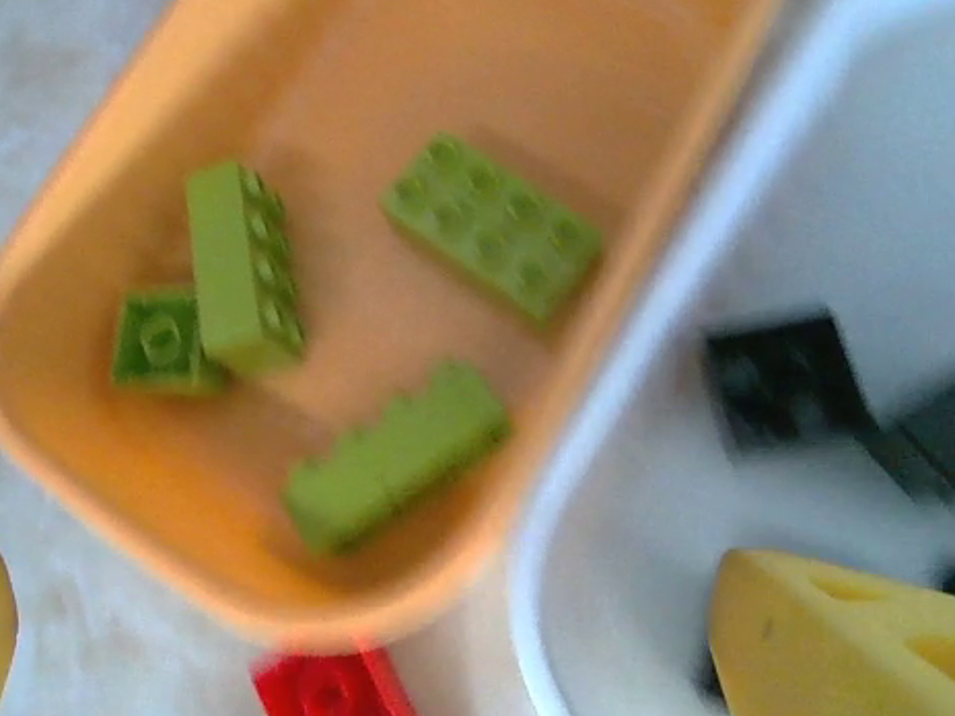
If the red two-by-two brick near column 342, row 714 and the lime brick near column 159, row 344 were packed in a box in reverse order from how the photo shows them, which side would the red two-by-two brick near column 342, row 714 be on, right or left? Format: JSON
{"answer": "left"}

After rotating the image 180 degrees, is the lime brick near column 159, row 344 on the left or right of the green brick near column 474, row 215? Format: JSON
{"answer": "right"}

If the image is revealed gradually from the bottom up, which of the red two-by-two brick near column 342, row 714 or the lime brick near column 159, row 344 appears first? Format: JSON
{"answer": "the red two-by-two brick"}

Which thirds line would the white bin near column 859, row 196 have to cross the centre of the frame to reach: right or left? Format: JSON
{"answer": "left"}

